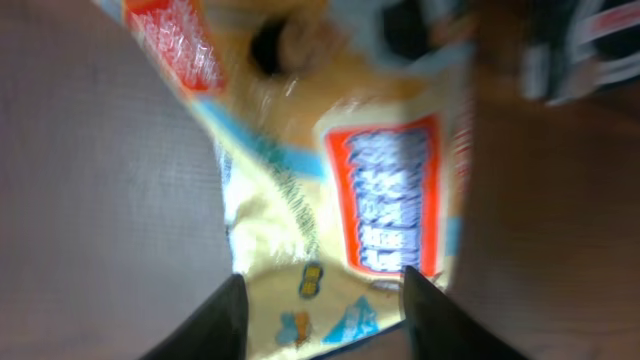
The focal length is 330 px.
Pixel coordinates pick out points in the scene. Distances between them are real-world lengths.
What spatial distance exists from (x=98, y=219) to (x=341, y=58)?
143 millimetres

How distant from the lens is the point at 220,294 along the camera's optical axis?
0.077 meters

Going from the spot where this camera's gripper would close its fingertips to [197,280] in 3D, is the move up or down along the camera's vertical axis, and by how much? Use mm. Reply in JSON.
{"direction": "down", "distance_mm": 25}

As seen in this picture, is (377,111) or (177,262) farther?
(177,262)

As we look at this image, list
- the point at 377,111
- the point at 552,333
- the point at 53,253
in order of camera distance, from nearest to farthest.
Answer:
the point at 377,111 → the point at 53,253 → the point at 552,333

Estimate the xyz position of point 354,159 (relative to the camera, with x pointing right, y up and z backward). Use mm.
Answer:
(16, 8, -141)

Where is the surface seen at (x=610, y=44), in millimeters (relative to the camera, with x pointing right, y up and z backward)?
(122, 56, -134)

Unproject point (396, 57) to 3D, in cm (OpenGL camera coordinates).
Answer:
(3.3, 5.1, -13.6)

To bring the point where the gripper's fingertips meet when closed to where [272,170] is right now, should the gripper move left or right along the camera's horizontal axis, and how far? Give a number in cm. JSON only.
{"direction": "left", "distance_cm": 2.0}

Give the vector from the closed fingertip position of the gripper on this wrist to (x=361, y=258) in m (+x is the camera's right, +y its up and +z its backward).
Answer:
(0.022, -0.004, -0.062)

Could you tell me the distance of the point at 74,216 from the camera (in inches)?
6.34

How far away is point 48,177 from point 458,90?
0.200 m

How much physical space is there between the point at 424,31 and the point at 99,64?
135 millimetres

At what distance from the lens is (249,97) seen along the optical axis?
0.136 meters

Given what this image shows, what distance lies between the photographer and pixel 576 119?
7.04 inches

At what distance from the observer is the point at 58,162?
5.81 inches

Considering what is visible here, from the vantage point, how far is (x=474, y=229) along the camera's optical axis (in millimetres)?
206

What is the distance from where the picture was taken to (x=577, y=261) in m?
0.236

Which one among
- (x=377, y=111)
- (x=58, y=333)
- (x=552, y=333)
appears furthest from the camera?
(x=552, y=333)

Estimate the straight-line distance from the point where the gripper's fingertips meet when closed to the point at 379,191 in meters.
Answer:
0.065

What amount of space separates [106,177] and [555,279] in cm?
30.4

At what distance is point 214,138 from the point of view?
0.153 meters

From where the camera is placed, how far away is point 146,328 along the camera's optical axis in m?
0.203

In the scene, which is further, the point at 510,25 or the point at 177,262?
the point at 177,262

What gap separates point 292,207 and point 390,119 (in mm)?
59

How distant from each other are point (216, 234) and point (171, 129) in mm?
62

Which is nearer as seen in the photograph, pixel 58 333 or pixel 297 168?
pixel 297 168
